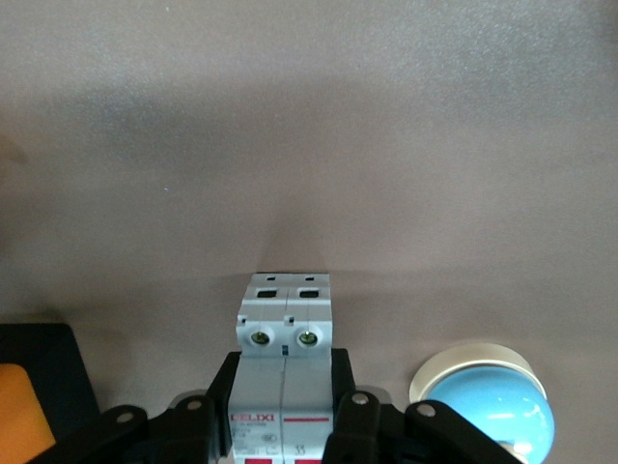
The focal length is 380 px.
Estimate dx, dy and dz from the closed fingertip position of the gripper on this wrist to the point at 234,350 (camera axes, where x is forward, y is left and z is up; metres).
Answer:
(0.031, 0.030, -0.001)

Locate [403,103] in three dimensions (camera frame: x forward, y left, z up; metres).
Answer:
(0.145, -0.036, 0.050)

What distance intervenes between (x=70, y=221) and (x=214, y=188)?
73 millimetres

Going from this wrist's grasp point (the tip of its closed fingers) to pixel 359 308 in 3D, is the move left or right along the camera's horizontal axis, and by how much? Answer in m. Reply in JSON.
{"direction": "right", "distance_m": 0.034}

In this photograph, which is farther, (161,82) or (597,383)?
(597,383)

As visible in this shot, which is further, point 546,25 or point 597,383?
point 597,383

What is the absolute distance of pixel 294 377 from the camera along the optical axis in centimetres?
13.2

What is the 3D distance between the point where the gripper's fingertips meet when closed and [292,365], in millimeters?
29

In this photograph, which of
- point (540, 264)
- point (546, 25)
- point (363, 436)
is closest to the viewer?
point (363, 436)

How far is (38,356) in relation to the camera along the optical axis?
178 millimetres

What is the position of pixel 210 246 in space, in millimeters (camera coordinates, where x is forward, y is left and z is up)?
(173, 47, -6)

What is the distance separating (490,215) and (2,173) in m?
0.216

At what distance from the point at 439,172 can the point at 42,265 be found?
193 millimetres

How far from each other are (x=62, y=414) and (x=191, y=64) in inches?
7.21

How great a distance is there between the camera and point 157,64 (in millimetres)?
145

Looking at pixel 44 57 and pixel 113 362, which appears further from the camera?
pixel 113 362

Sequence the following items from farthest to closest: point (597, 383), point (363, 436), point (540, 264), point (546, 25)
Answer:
point (597, 383) → point (540, 264) → point (546, 25) → point (363, 436)

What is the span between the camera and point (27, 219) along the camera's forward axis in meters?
0.174

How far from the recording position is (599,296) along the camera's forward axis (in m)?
0.170

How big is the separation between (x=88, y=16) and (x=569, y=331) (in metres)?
0.248

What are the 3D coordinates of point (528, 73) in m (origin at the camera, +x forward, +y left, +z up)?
(0.138, -0.081, 0.059)

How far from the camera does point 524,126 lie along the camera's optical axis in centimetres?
14.5

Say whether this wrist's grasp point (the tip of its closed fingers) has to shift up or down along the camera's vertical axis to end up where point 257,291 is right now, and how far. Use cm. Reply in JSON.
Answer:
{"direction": "up", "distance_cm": 3.5}

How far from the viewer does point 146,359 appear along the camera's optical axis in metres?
0.201

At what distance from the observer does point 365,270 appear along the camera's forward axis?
17.3 cm

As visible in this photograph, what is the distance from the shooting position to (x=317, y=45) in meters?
0.139
